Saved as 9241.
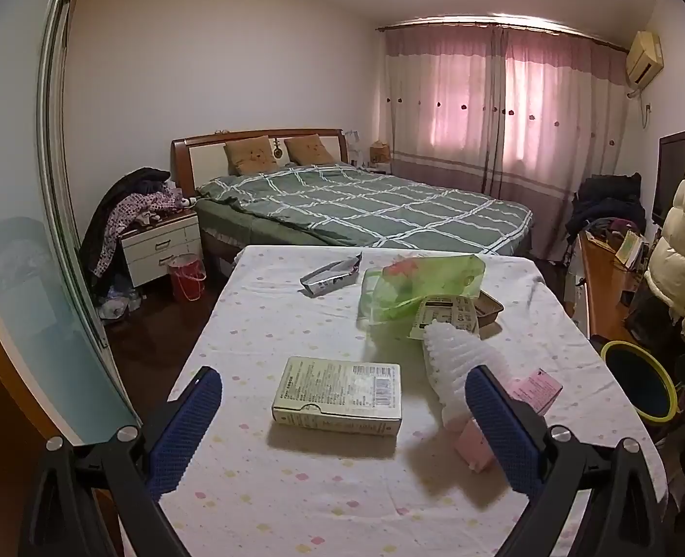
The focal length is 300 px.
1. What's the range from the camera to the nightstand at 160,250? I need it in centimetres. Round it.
172cm
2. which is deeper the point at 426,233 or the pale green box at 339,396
the point at 426,233
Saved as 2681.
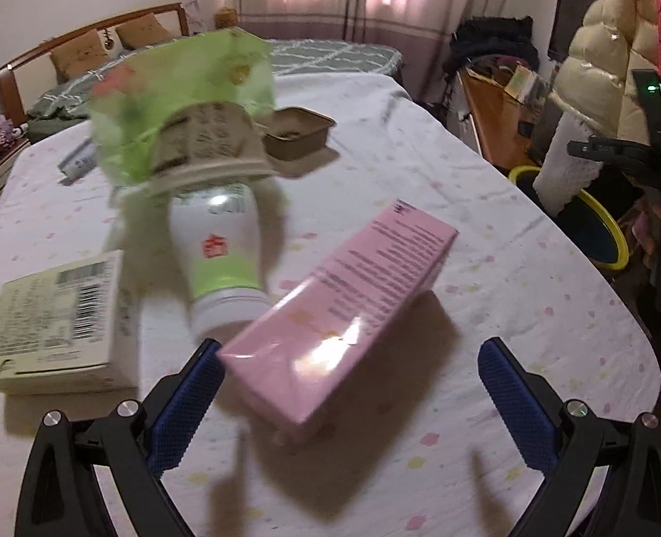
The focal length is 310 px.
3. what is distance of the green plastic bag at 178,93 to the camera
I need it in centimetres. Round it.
16cm
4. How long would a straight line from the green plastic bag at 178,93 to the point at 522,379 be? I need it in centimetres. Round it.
23cm
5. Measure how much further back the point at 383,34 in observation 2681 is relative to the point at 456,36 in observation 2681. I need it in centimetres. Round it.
35cm
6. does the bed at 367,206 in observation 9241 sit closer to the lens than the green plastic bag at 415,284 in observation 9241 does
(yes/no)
no
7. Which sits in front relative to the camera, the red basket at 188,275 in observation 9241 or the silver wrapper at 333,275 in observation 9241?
the silver wrapper
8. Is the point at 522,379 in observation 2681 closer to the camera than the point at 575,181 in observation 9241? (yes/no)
yes
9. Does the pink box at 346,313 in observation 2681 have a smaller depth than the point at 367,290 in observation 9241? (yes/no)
yes
